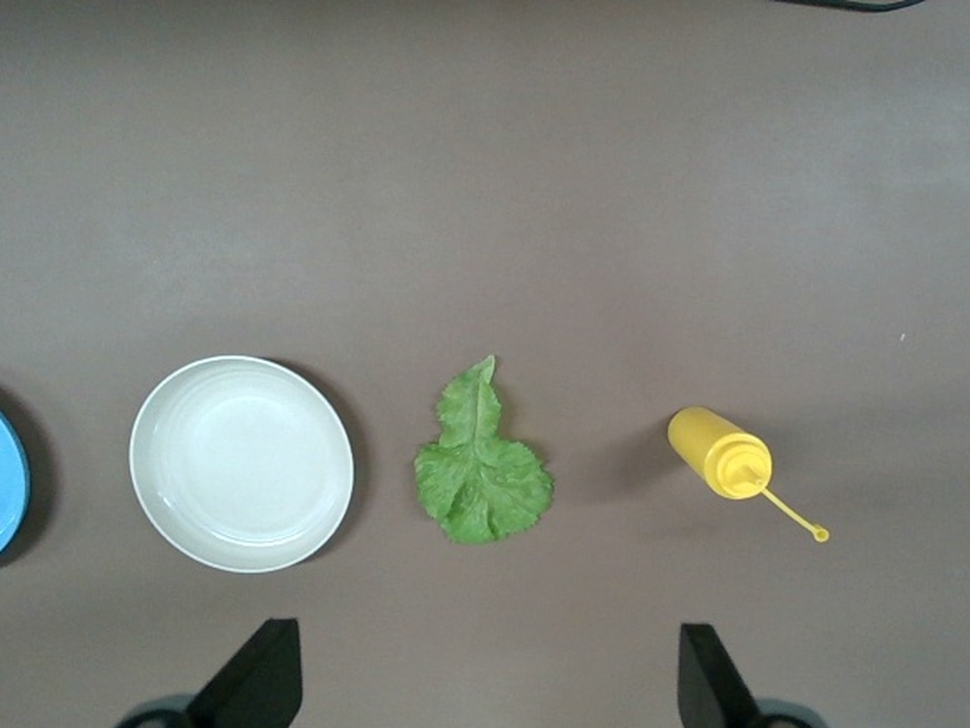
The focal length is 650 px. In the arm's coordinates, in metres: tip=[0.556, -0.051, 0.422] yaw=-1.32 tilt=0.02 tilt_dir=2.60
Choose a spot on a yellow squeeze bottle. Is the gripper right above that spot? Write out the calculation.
Yellow squeeze bottle: pixel (725, 455)
Where the gripper would land: (527, 409)
Gap right in the image ≈ 0.137 m
Gap up in the image ≈ -0.012 m
Image right, in the arm's axes = (cos(yaw), sin(yaw)) = (cos(-1.32), sin(-1.32)) = (0.248, -0.969)
Image up, in the arm's axes = (-sin(yaw), cos(yaw)) = (0.969, 0.248)
Move = gap right × image right + gap up × image up = 0.137 × (0.248, -0.969) + (-0.012) × (0.969, 0.248) = (0.022, -0.136) m
Target = tip + move = (0.556, -0.051) + (0.022, -0.136) = (0.578, -0.187) m
Distance to move = √(0.022² + (-0.136)²) = 0.138 m
Lined up (within 0.02 m)? 0.138 ≥ 0.02, so no
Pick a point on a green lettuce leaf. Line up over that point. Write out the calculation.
Green lettuce leaf: pixel (485, 485)
Where the gripper would land: (527, 409)
Gap right in the image ≈ -0.039 m
Gap up in the image ≈ -0.066 m
Image right, in the arm's axes = (cos(yaw), sin(yaw)) = (cos(-1.32), sin(-1.32)) = (0.248, -0.969)
Image up, in the arm's axes = (-sin(yaw), cos(yaw)) = (0.969, 0.248)
Move = gap right × image right + gap up × image up = -0.039 × (0.248, -0.969) + (-0.066) × (0.969, 0.248) = (-0.074, 0.021) m
Target = tip + move = (0.556, -0.051) + (-0.074, 0.021) = (0.482, -0.030) m
Distance to move = √((-0.074)² + 0.021²) = 0.077 m
Lined up before moving (within 0.02 m)? 0.077 ≥ 0.02, so no
